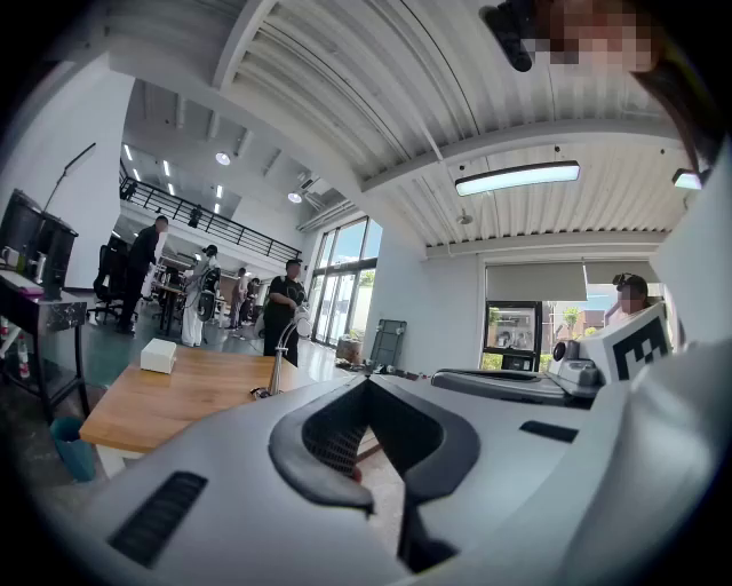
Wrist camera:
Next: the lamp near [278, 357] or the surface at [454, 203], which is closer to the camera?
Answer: The lamp near [278, 357]
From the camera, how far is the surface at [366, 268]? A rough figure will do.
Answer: 501cm
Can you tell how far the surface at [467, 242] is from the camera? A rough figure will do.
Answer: 291cm
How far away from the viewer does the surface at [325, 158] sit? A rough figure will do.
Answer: 157cm
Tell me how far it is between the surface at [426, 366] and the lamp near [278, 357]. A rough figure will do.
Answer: 293cm
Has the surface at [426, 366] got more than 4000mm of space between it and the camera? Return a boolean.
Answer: False
